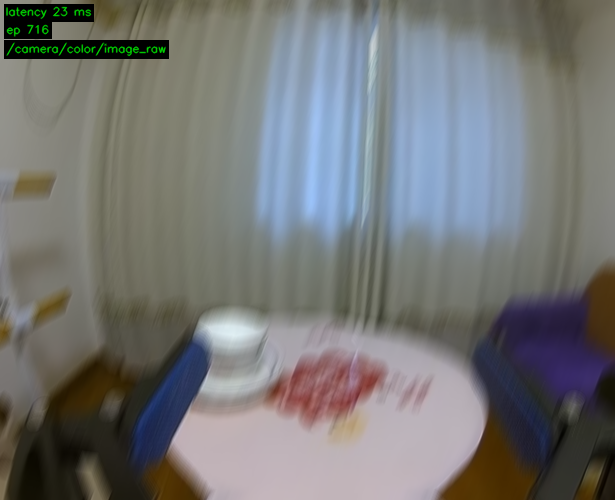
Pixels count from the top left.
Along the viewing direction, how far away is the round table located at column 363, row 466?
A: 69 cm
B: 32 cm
B: 32 cm

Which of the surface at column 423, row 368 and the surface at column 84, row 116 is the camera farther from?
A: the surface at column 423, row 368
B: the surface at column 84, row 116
B: the surface at column 84, row 116

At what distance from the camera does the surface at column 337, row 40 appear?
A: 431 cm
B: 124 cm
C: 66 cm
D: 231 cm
B: 124 cm

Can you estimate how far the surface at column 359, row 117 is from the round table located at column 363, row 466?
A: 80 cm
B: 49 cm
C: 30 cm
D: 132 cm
D: 132 cm

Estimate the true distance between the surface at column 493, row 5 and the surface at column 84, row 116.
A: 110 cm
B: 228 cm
B: 228 cm

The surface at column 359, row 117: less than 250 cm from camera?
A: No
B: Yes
B: Yes

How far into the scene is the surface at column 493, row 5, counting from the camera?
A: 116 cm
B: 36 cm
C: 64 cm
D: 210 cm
A: 116 cm

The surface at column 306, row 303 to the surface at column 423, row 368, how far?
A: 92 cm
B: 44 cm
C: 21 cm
A: 92 cm

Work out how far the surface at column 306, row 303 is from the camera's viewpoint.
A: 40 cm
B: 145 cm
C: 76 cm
B: 145 cm

